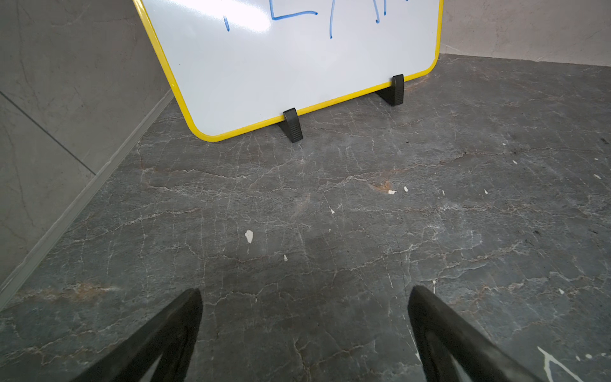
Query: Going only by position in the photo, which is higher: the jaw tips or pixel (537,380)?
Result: The jaw tips are higher in the photo.
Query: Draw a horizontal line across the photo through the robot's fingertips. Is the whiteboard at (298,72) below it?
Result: No.
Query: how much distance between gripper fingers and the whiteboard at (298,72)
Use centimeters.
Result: That's about 19 centimeters.
